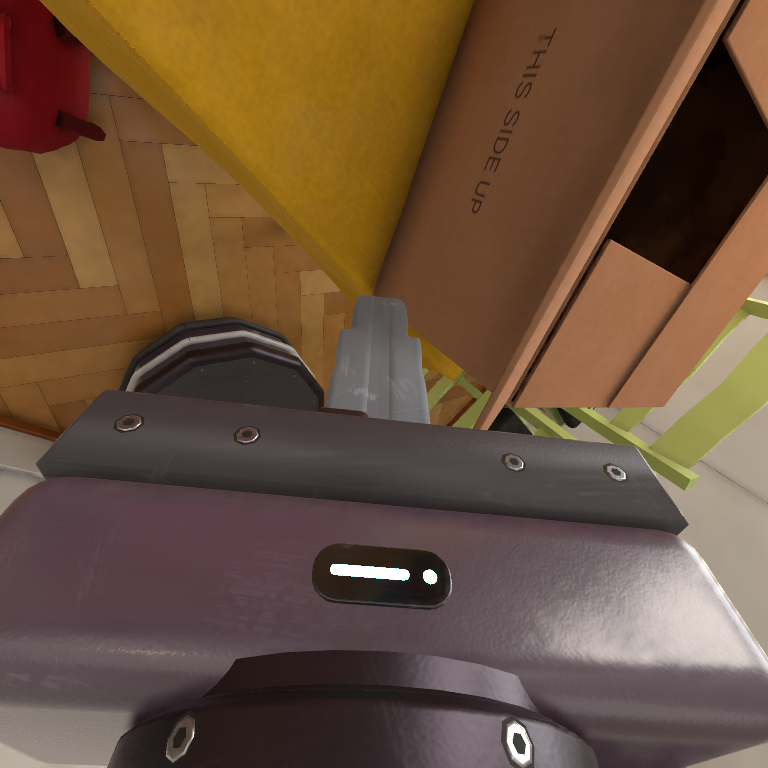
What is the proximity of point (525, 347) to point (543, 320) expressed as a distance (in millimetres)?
18

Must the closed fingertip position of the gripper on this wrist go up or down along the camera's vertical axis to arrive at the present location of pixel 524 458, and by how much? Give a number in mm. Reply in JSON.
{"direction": "down", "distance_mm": 42}

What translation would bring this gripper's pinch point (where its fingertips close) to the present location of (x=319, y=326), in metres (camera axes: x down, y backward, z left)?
(-0.163, -1.119, 0.211)

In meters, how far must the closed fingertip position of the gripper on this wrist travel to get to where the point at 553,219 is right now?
0.175

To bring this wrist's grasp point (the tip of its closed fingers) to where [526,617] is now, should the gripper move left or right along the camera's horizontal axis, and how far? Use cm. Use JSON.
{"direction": "right", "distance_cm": 2.1}

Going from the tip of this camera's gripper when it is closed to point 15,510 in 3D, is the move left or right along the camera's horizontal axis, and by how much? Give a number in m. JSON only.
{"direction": "left", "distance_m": 0.049}

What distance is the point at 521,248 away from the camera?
0.922ft

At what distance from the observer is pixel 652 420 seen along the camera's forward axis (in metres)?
1.486

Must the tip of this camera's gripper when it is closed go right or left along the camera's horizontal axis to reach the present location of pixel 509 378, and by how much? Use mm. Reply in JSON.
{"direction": "right", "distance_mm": 49}

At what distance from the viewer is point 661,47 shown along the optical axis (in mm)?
214

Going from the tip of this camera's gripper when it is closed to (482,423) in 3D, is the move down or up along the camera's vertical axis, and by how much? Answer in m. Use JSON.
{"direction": "down", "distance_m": 0.043}

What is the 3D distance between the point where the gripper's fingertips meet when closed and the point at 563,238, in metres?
0.168

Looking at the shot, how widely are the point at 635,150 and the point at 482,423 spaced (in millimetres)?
98

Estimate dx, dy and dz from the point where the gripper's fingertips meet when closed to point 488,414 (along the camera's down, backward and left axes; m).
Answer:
(0.039, 0.012, -0.042)

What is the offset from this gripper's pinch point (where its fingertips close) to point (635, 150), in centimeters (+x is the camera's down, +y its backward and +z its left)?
(-4.0, 5.0, -7.5)

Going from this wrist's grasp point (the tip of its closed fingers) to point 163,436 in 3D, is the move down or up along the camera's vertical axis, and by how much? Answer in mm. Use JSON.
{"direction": "down", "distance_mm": 37}

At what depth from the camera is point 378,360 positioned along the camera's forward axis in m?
0.119

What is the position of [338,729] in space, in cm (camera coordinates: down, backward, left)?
(3.1, -3.4, 0.4)

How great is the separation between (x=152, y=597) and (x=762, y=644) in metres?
1.675

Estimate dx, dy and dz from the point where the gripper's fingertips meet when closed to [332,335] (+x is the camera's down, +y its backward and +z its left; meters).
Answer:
(-0.138, -1.163, 0.174)
